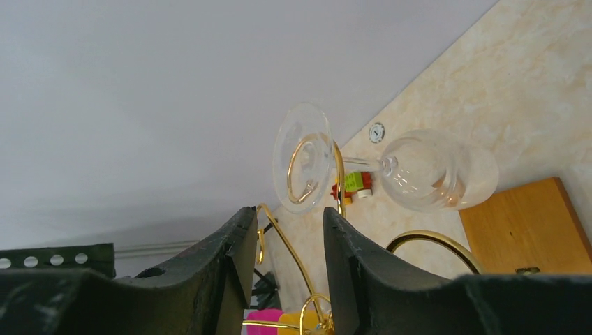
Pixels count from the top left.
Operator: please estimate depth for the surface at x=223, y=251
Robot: Around 8.9 centimetres.
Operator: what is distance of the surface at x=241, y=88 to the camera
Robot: Around 46.6 centimetres.
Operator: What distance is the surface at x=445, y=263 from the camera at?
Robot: Around 46.0 centimetres.
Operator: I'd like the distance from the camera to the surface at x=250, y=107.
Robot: Around 51.0 centimetres.
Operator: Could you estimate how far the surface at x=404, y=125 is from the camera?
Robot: Around 53.9 centimetres.
